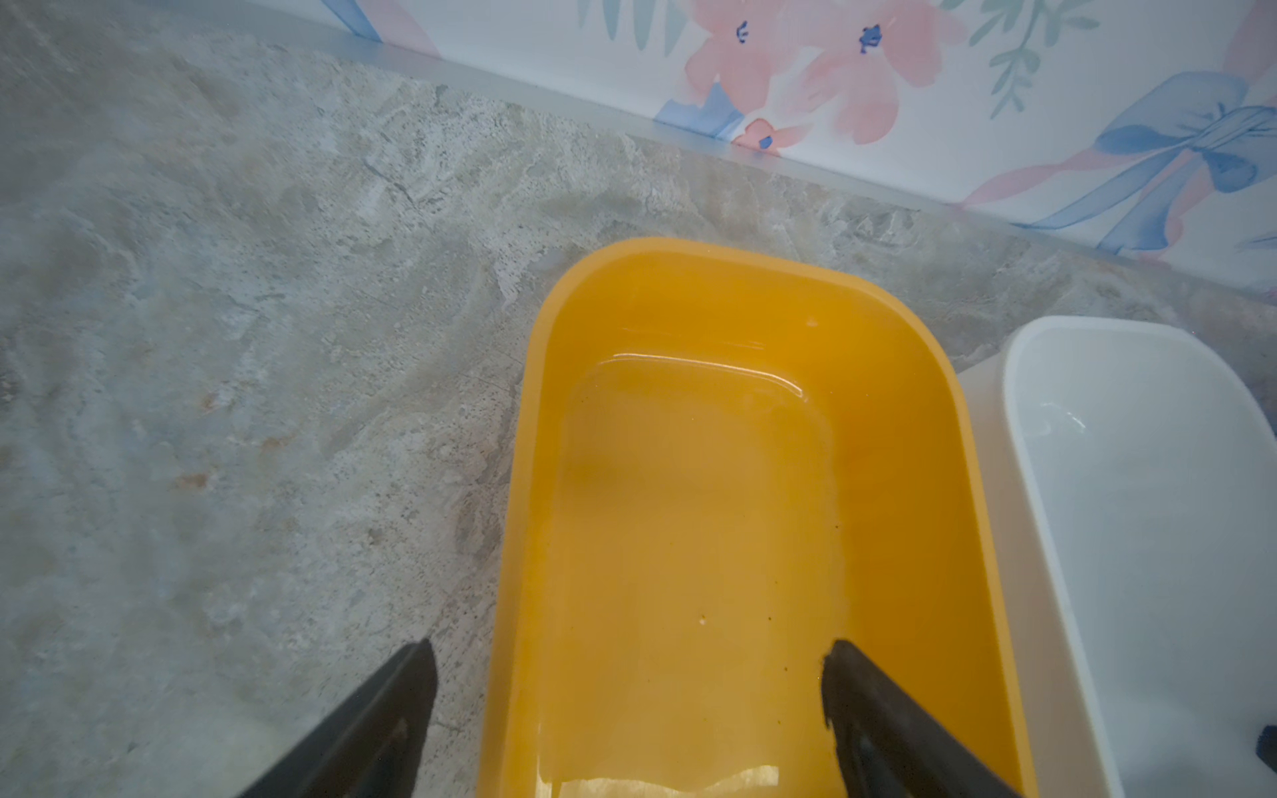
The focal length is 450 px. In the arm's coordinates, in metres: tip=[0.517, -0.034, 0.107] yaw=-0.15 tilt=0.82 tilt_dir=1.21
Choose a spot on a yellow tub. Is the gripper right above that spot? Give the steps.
Yellow tub: at (747, 500)
Going straight down, the gripper lands at: (575, 624)
Gap right in the picture ≈ 0.079 m
Gap up in the picture ≈ 0.047 m
Picture right, in the arm's axes = (cos(yaw), sin(yaw)) = (cos(-0.15), sin(-0.15)) = (0.989, -0.149)
Picture up, in the arm's axes = (-sin(yaw), cos(yaw)) = (0.149, 0.989)
Move = gap right · picture right + gap up · picture up = 0.079 · (0.989, -0.149) + 0.047 · (0.149, 0.989) = (0.085, 0.035) m
New position = tip + move = (0.517, -0.034) + (0.085, 0.035) = (0.602, 0.001) m
Length of the move = √(0.085² + 0.035²) = 0.092 m
Lined up (within 0.02 m)? 0.092 ≥ 0.02, so no
